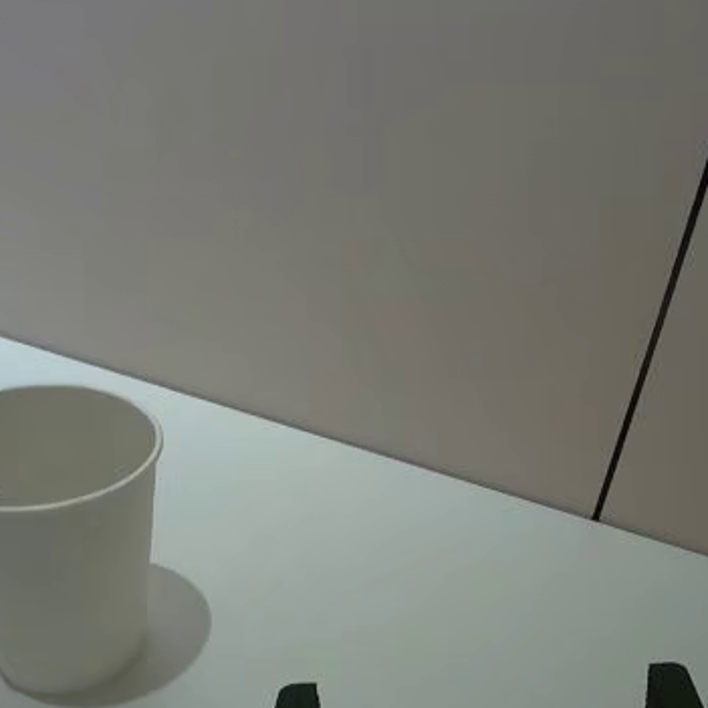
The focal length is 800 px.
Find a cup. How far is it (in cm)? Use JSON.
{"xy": [51, 563], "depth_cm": 28.8}
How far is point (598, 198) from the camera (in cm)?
41.0
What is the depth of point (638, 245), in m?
0.416
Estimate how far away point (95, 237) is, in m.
0.512
